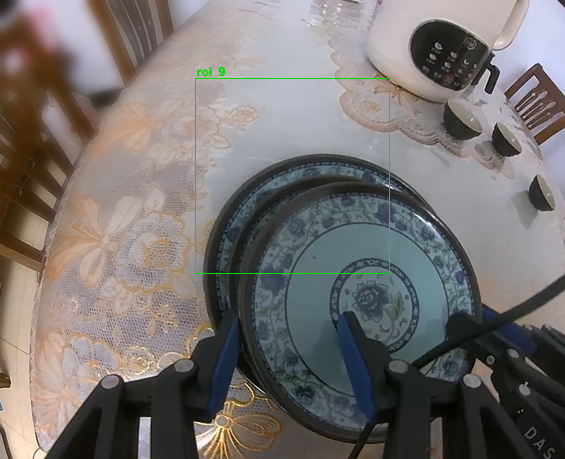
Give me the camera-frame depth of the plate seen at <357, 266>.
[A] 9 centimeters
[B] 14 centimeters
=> B
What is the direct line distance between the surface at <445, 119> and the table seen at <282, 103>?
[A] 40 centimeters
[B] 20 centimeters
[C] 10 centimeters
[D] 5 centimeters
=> B
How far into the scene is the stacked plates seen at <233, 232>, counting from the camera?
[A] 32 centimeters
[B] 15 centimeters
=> B
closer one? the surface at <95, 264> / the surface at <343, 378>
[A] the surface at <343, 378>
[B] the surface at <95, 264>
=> A
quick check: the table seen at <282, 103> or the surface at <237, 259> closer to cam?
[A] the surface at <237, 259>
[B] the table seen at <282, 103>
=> A
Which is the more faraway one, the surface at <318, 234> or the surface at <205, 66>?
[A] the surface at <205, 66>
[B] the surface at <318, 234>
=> A
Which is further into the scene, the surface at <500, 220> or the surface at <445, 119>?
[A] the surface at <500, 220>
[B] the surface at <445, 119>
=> B
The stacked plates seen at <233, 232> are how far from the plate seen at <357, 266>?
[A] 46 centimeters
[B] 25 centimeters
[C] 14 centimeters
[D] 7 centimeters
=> D
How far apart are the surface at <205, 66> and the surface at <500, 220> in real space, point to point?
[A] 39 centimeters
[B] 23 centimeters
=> A
